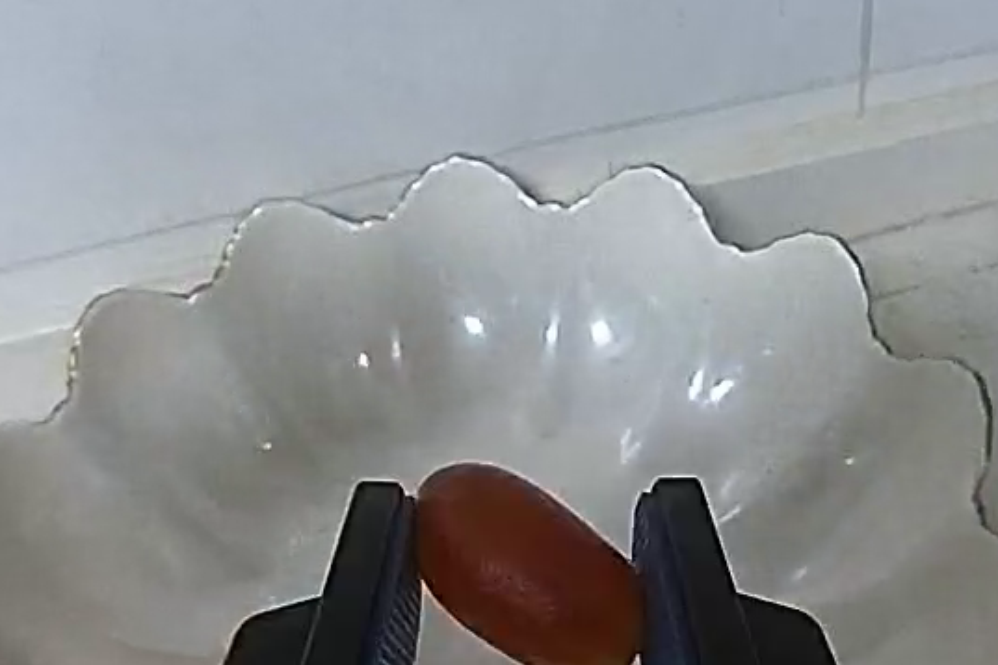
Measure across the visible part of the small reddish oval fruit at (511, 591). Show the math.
Physical size ≈ 1.7 cm
Endpoints: (477, 635), (575, 513)
Size in the image = √((575 - 477)² + (635 - 513)²) = 156 px
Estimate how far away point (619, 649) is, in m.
0.11
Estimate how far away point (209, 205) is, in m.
0.38
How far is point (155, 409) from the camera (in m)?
0.34
